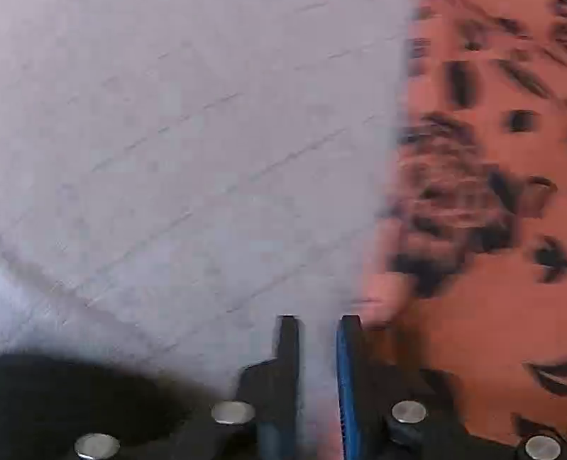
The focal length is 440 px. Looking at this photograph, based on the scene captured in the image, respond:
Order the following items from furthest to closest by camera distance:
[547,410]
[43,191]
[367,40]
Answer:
[367,40] → [43,191] → [547,410]

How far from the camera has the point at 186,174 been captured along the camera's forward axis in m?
0.144

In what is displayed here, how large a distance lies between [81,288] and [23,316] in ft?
0.075

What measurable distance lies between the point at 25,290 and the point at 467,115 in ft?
0.570

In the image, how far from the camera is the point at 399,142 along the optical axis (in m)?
0.158

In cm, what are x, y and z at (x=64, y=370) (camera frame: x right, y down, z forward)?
(-6.3, 4.0, 10.8)

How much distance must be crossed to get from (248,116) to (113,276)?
0.244ft

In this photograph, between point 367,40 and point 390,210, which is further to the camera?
point 367,40

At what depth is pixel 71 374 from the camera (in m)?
0.108

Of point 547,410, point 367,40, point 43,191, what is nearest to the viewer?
point 547,410

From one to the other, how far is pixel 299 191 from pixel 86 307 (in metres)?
0.079

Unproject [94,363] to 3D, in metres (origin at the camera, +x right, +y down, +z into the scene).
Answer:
(-0.057, 0.040, 0.116)

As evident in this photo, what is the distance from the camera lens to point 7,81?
0.510ft

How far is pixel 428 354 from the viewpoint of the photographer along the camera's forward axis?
11.7cm

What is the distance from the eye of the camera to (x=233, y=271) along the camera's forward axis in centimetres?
13.2

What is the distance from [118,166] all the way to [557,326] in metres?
0.157

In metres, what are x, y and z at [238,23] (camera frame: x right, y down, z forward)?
(-0.021, -0.092, 0.177)

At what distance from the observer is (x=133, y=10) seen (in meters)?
0.176

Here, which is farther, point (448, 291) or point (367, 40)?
point (367, 40)

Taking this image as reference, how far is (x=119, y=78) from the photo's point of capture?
0.159 metres

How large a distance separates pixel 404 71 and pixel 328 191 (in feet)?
0.236

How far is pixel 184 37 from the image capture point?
17.0 centimetres

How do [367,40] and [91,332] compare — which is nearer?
[91,332]
